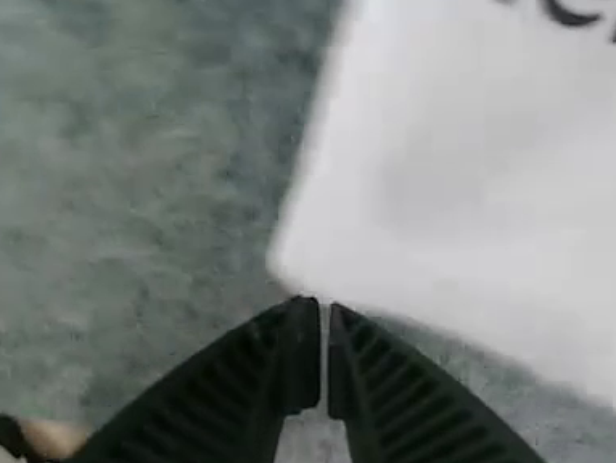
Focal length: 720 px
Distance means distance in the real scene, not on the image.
[INFO] the point at 381,26 to the point at 121,161 dist: 10 cm
[INFO] nearer of the point at 505,166 and the point at 208,422: the point at 208,422
[INFO] measured depth of the point at 127,351: 24 cm
[INFO] further back: the point at 121,161 or the point at 478,455: the point at 121,161
[INFO] lens-to-point at 381,26 distance: 12 cm
[INFO] the point at 412,15 depth (from camera): 12 cm
[INFO] the point at 478,455–the point at 505,166 distance: 6 cm
[INFO] dist the point at 208,422 to the point at 127,351: 14 cm
